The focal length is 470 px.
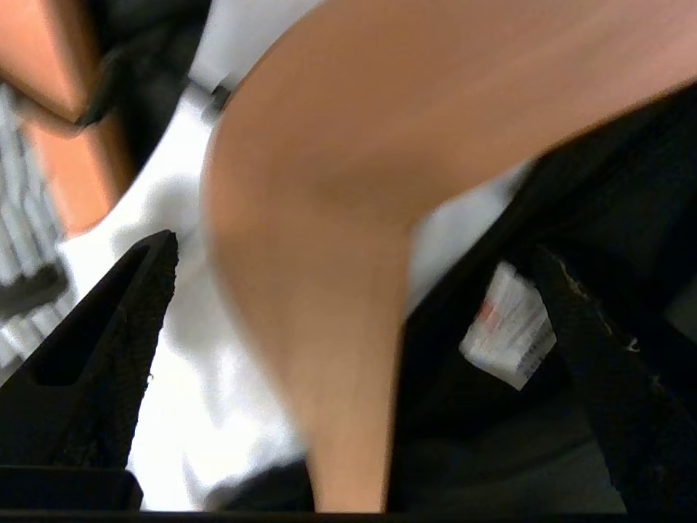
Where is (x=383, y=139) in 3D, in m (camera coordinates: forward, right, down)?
(0.090, 0.007, -0.023)

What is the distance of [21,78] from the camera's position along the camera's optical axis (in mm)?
100

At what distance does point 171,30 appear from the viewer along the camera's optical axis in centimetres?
9.9

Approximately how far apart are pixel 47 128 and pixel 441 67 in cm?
8.9

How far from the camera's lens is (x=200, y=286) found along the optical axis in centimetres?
13.1

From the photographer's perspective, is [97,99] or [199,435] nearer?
[97,99]

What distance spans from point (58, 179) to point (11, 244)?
6.6 cm

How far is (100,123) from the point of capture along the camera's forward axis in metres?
0.106

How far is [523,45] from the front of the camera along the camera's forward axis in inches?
3.12

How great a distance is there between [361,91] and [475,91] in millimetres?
20

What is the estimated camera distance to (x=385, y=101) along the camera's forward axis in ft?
0.280

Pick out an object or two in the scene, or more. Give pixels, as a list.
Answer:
- curved wooden hanger [315, 219]
- small label [507, 337]

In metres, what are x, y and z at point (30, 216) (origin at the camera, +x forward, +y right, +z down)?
(0.159, -0.113, -0.016)

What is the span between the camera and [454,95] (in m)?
0.084

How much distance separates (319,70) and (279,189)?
0.084ft

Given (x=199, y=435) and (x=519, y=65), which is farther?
(x=199, y=435)

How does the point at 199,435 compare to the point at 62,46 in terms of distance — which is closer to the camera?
the point at 62,46

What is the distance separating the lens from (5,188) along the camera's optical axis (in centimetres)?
15.1
